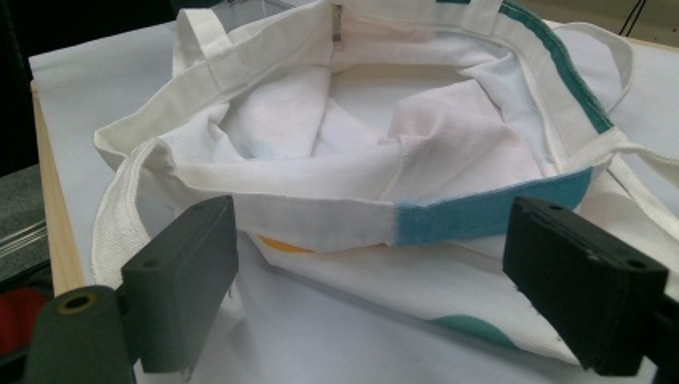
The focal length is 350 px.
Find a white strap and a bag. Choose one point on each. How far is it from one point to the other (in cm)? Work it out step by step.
White strap: at (609, 39), depth ≈ 25.3 cm
Bag: at (375, 116), depth ≈ 28.3 cm
Difference across the image ≈ 17.6 cm
Depth difference = 28.3 − 25.3 = 3.0 cm
Straight-line distance = √(difference across the image² + depth difference²) = √(17.6² + 3.0²) = 17.9 cm
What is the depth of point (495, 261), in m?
0.169
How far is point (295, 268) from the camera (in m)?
0.176
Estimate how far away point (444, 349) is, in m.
0.152
